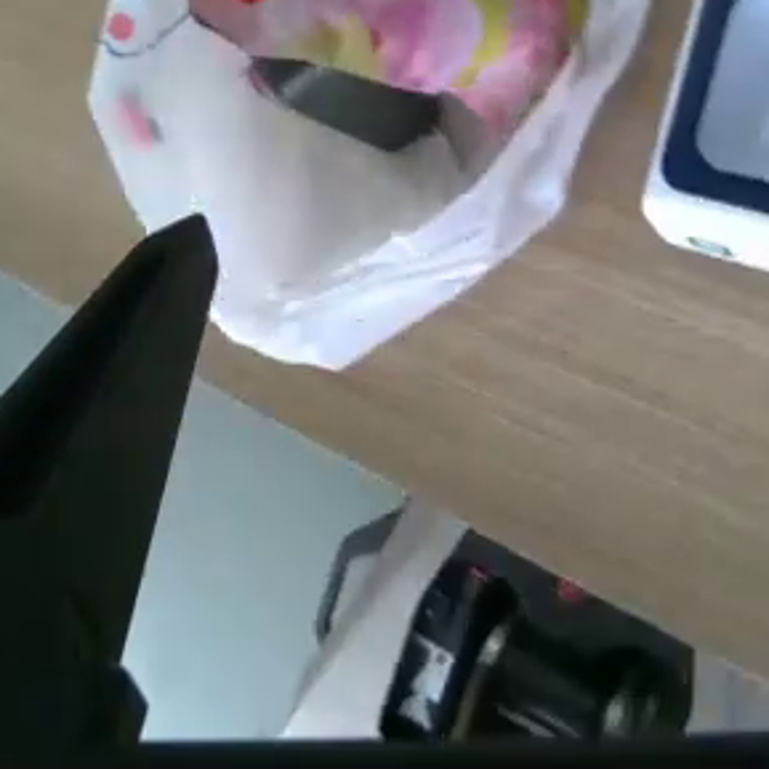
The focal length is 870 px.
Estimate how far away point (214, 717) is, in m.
1.352
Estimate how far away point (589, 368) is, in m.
0.378
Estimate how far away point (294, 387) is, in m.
0.441
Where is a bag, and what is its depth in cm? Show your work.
Location: (365, 214)
Endpoints: (91, 90), (608, 90)
Size in pixels = 608 - 91 = 517 px
True size ~ 22.6 cm
Distance = focal length * true size / size in pixels = 870 * 22.6 / 517 = 38.0 cm
